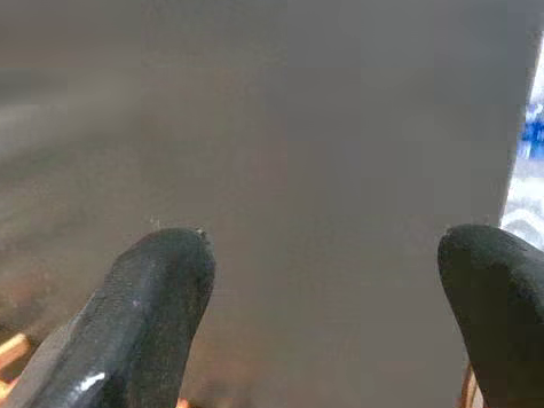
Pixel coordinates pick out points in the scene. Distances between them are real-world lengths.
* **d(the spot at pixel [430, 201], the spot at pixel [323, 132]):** 61 mm
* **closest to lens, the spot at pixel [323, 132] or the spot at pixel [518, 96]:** The spot at pixel [518, 96]
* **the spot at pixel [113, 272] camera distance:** 77 mm
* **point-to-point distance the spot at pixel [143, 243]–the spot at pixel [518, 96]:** 168 mm
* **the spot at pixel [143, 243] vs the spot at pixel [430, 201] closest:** The spot at pixel [143, 243]
